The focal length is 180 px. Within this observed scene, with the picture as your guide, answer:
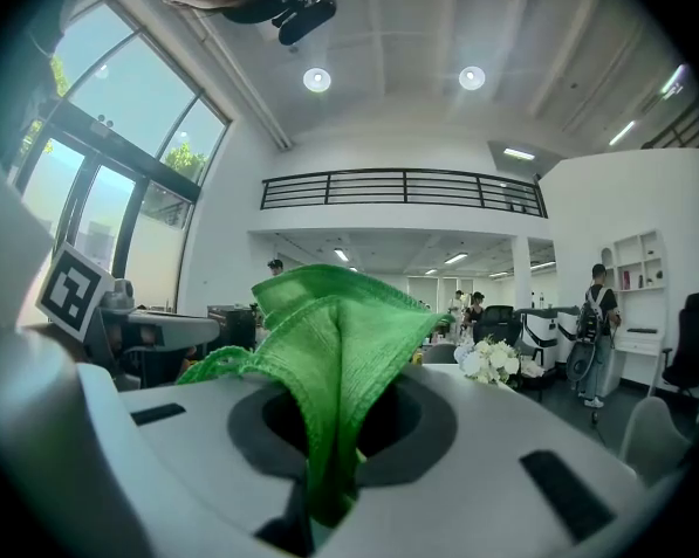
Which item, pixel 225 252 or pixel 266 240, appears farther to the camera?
pixel 266 240

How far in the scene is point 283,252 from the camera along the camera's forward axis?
15.591 feet

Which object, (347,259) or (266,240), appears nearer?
(266,240)

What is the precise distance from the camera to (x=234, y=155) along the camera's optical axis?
101.64 inches

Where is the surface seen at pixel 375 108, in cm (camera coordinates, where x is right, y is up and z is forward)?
(58.7, 372.4, 288.0)

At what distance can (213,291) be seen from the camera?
103.27 inches

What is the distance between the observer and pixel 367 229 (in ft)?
9.698

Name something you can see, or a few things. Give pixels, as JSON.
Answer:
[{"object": "green cloth", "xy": [329, 346]}]

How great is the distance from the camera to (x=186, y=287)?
6.931ft

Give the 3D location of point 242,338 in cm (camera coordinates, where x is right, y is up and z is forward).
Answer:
(-158.3, -90.9, 234.4)

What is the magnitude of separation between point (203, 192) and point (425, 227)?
3.799 metres

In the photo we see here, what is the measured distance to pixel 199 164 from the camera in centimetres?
220.2

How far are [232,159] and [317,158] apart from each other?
1.813 metres

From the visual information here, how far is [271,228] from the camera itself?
10.515 ft

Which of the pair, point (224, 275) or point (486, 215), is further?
point (224, 275)

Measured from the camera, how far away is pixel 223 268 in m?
2.807

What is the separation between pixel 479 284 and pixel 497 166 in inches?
181.50

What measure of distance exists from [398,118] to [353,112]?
1033 mm
